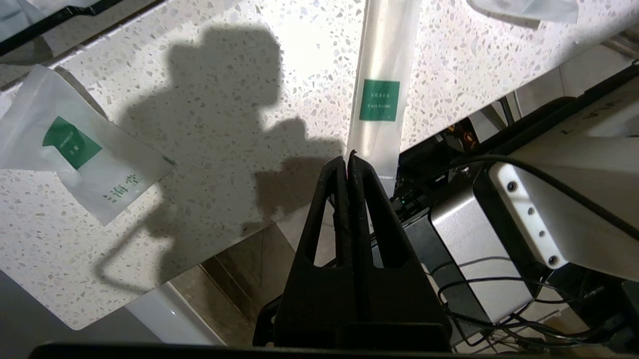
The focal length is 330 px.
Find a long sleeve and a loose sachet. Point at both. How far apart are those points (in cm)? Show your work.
Long sleeve: pixel (382, 85), depth ≈ 22.3 cm
Loose sachet: pixel (74, 150), depth ≈ 19.5 cm
Difference in the image plane ≈ 19.8 cm
Depth difference = 22.3 - 19.5 = 2.8 cm
Distance = √(difference in the image plane² + depth difference²) = √(19.8² + 2.8²) = 20.0 cm
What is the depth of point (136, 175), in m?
0.216
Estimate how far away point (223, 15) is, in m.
0.205
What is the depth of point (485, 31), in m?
0.232
